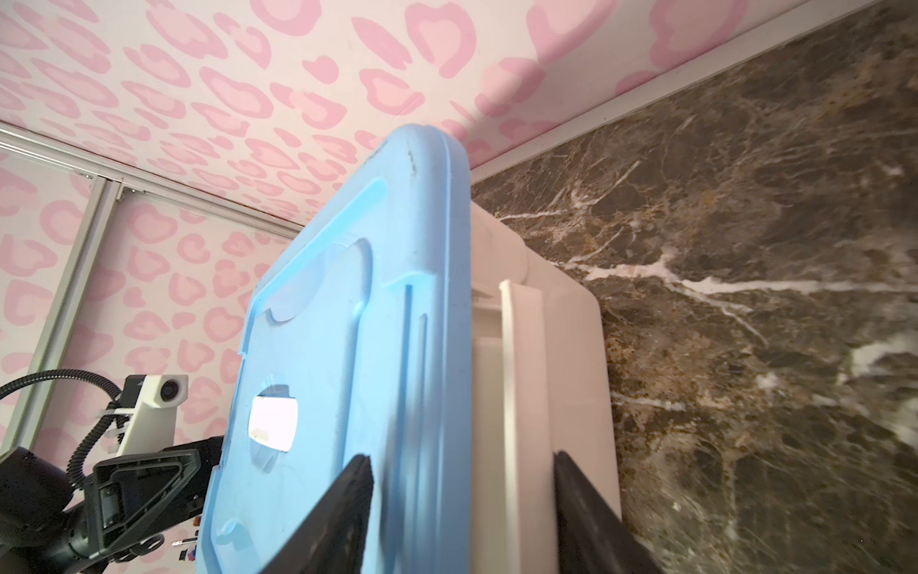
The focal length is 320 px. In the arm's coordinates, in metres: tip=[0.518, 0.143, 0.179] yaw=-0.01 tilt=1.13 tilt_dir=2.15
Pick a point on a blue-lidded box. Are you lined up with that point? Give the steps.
Blue-lidded box: at (358, 331)
Where the gripper would land if lowered vertically: (452, 472)
Error right in the picture ≈ -0.045 m
Error up in the picture ≈ 0.047 m
Picture right, in the arm's axes = (cos(yaw), sin(yaw)) = (cos(-0.01), sin(-0.01)) = (1.000, -0.010)
Picture up, in the arm's axes = (-sin(yaw), cos(yaw)) = (0.010, 1.000)
Move = error right × picture right + error up × picture up = -0.045 × (1.000, -0.010) + 0.047 × (0.010, 1.000) = (-0.045, 0.047) m
Goal = tip + move = (0.518, 0.143) + (-0.045, 0.047) = (0.473, 0.190) m
Distance to move = √((-0.045)² + 0.047²) = 0.065 m
Lined up (within 0.02 m)? 0.065 ≥ 0.02, so no
